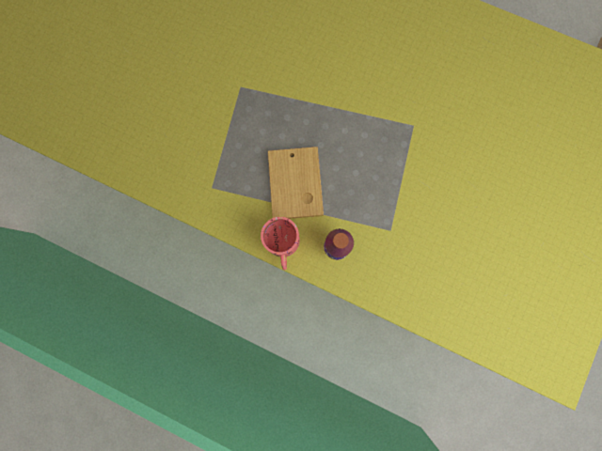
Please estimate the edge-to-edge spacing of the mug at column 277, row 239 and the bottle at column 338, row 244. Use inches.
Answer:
About 2 inches.
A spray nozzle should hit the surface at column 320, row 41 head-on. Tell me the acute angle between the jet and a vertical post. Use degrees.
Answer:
About 0 deg.
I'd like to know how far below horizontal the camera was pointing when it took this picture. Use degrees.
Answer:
About 81 deg.
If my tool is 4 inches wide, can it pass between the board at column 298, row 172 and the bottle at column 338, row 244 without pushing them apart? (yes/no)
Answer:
No.
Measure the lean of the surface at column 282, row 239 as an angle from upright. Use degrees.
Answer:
About 90 deg.
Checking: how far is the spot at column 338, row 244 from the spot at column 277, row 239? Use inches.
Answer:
About 7 inches.
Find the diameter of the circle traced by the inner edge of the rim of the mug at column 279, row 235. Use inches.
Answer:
About 3 inches.
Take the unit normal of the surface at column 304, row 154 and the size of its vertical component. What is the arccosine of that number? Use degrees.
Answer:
About 0 deg.
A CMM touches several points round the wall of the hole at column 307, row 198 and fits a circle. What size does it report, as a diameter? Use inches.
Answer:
About 1 inch.
